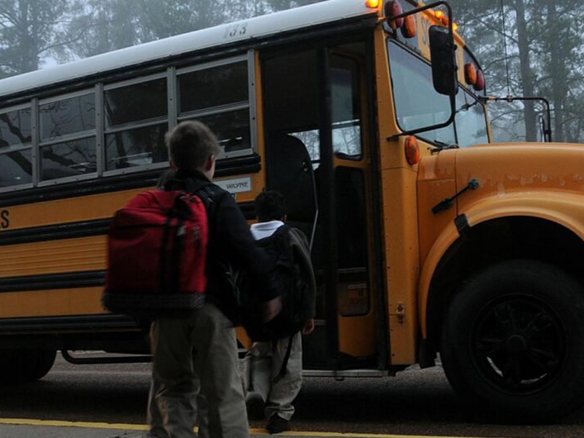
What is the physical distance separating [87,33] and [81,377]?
97.8 ft

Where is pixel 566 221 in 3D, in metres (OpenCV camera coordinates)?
(1.47, 0.02, 4.77)

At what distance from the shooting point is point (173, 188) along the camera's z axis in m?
3.57

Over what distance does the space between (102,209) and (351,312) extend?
6.51 ft

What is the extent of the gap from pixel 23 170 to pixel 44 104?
0.53m

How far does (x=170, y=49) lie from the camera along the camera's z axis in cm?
612

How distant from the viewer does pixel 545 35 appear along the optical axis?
67.9ft

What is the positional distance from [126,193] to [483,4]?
16230 millimetres

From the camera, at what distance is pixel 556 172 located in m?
5.10

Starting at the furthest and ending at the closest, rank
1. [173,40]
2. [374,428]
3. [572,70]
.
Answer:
1. [572,70]
2. [173,40]
3. [374,428]

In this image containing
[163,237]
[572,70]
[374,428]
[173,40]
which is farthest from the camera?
[572,70]

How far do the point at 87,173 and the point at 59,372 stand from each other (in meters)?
5.18

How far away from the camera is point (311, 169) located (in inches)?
228

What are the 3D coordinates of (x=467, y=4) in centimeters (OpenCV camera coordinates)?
(410, -500, 2075)

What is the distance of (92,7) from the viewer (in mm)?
38803

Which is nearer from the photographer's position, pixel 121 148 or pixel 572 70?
pixel 121 148

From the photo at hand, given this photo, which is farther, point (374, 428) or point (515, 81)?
point (515, 81)

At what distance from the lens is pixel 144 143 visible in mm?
6181

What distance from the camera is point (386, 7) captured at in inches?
213

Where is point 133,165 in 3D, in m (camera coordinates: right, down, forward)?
(-1.09, -0.37, 6.20)

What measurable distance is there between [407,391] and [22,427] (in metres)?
2.91

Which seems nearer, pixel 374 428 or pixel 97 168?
pixel 374 428

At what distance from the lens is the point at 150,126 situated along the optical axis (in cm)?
615
